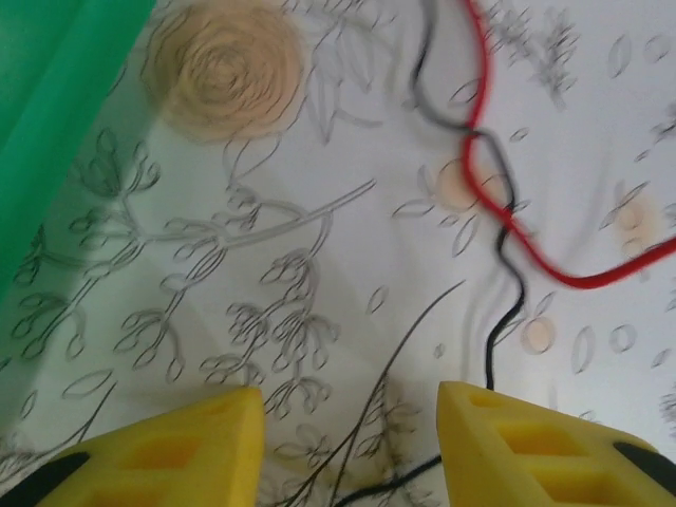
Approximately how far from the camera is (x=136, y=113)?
0.099 metres

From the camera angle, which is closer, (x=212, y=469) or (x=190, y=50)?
(x=212, y=469)

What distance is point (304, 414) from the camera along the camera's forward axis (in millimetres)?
96

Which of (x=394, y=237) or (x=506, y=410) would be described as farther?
(x=394, y=237)

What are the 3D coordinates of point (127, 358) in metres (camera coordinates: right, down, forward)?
(-0.049, 0.024, 0.094)

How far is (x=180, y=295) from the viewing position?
96 mm

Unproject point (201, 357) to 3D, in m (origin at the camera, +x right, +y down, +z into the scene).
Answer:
(-0.033, 0.024, 0.095)

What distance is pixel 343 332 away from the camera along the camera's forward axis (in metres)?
0.098

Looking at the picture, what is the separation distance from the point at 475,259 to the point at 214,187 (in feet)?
0.218

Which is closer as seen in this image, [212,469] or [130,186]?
[212,469]

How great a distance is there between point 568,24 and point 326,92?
6.9cm

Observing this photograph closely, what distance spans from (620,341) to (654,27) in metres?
0.086

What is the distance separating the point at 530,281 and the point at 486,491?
2.23 inches

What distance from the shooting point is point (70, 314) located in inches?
3.70

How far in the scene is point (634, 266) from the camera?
0.346ft

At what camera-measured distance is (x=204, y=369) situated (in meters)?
0.095

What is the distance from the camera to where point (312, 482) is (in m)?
0.095
